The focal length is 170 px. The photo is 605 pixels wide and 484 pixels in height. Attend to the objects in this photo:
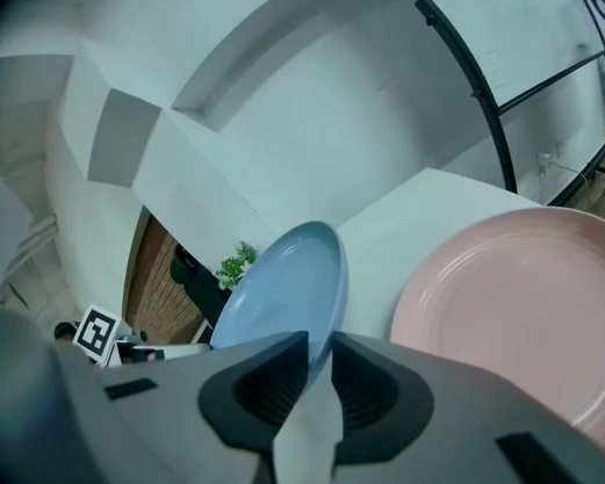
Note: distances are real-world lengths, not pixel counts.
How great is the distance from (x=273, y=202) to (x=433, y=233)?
0.590 meters

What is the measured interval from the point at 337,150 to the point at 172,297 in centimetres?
162.1

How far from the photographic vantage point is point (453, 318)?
5.20 inches

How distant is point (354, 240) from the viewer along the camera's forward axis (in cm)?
43.4

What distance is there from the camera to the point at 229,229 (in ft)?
2.082

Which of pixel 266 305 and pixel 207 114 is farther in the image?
pixel 207 114

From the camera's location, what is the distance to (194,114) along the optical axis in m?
0.580

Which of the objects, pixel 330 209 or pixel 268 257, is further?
pixel 330 209

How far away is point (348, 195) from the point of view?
69.1 centimetres

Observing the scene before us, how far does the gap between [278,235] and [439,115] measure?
2.517ft

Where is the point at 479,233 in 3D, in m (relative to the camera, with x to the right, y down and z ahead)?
(0.201, -0.012, 0.145)

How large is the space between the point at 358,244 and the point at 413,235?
0.142 meters

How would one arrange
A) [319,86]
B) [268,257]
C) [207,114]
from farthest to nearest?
[207,114], [319,86], [268,257]

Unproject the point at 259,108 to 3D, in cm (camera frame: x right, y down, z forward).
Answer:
(-17.4, -50.7, 58.3)

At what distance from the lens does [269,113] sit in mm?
588

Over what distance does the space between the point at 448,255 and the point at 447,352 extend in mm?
107

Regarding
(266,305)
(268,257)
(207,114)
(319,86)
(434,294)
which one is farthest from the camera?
(207,114)

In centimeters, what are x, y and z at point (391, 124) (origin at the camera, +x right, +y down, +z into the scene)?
(31.8, -44.0, 53.4)

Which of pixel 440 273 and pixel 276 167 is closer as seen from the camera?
pixel 440 273

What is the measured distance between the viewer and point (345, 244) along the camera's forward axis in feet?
1.491

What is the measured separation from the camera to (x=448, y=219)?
244mm

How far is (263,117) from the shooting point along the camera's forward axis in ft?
1.965

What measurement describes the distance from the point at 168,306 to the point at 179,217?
1.236 m
